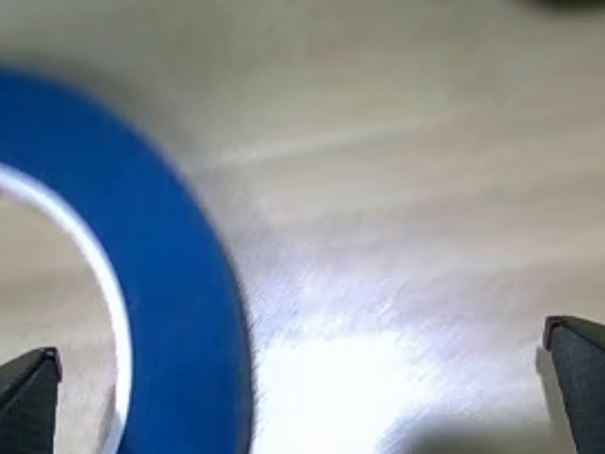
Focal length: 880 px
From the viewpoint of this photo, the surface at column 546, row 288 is 17.3 centimeters away.
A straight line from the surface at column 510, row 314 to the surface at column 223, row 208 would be 6.1 centimeters long.
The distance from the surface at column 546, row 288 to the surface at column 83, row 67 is 10.8 centimeters.
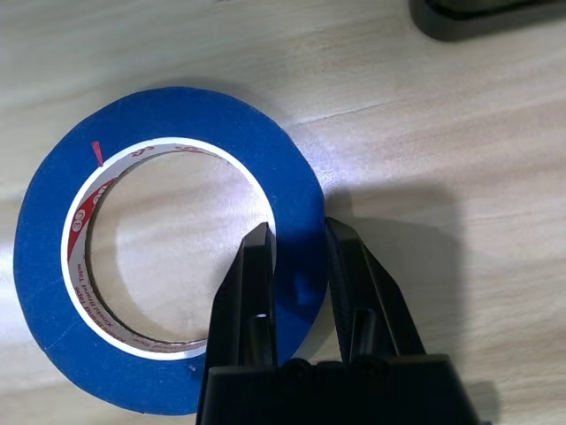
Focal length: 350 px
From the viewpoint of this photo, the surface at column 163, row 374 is 13.3 centimeters away.
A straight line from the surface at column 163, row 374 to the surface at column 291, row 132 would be 11.3 centimeters long.
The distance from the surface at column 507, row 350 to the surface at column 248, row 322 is 12.4 centimeters.
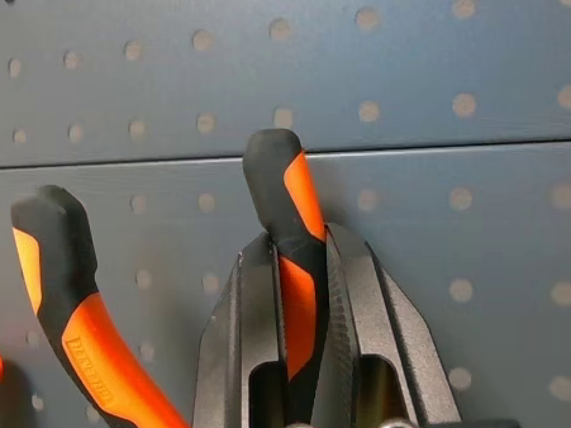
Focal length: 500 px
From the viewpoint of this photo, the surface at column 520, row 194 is 15.0 centimeters away.
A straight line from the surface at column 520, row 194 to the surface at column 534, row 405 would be 6.3 centimeters long.
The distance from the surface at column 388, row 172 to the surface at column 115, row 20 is 11.7 centimeters.
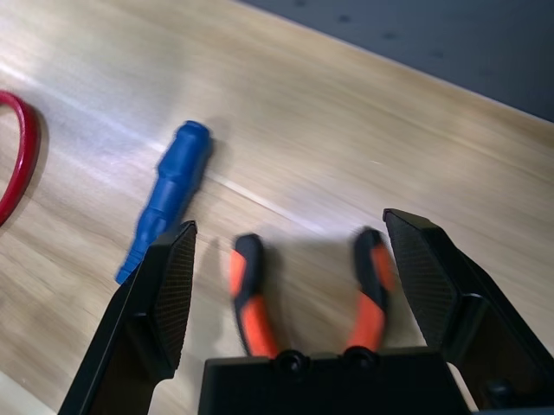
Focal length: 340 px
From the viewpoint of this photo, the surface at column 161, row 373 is 9.3 centimeters away.
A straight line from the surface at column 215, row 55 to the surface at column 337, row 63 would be 7.0 centimeters long.
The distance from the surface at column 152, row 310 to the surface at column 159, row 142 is 12.8 centimeters.
